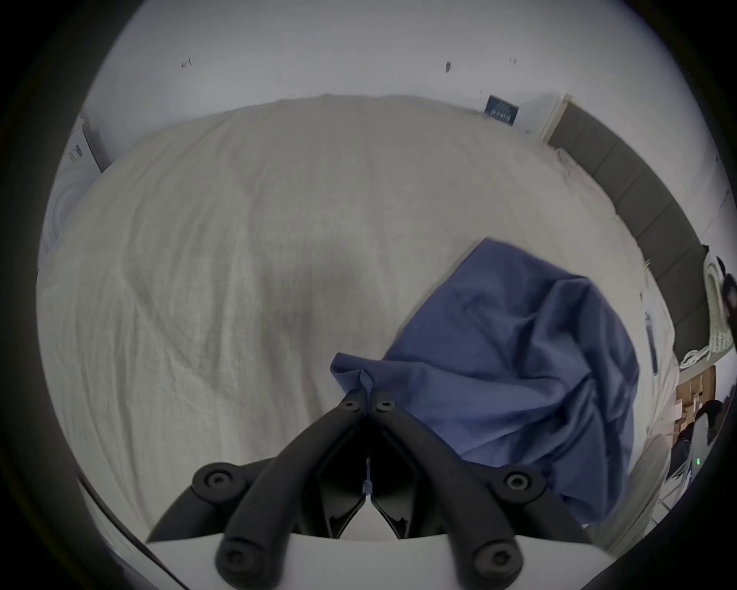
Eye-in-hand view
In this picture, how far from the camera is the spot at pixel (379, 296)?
7.1 inches
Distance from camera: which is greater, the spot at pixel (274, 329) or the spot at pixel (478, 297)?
the spot at pixel (478, 297)
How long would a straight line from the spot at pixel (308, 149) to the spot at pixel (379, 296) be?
10.6 inches
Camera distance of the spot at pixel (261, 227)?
7.7 inches
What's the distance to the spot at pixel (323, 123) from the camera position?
13.5 inches
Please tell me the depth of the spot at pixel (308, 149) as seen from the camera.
11.0 inches
